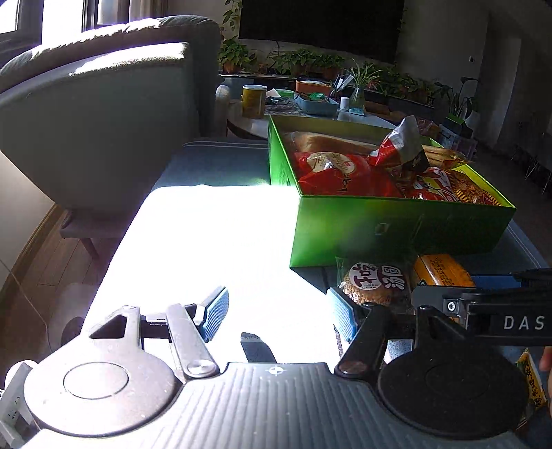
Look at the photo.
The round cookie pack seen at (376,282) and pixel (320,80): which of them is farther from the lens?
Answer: Pixel (320,80) is farther.
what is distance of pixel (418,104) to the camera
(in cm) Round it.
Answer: I'd estimate 218 cm.
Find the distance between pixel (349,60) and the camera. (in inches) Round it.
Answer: About 81 in.
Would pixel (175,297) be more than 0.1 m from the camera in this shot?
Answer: Yes
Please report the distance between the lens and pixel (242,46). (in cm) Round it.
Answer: Close to 179 cm.
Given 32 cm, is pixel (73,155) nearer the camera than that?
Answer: No
